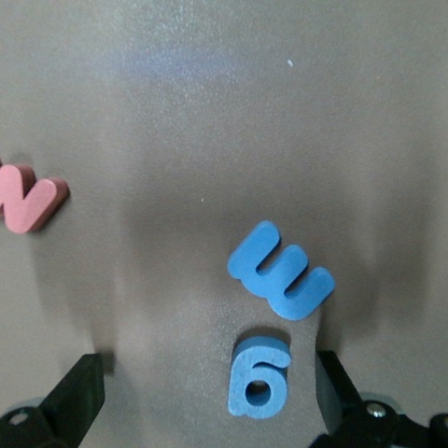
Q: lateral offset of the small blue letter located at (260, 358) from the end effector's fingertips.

Right 2.1 centimeters.

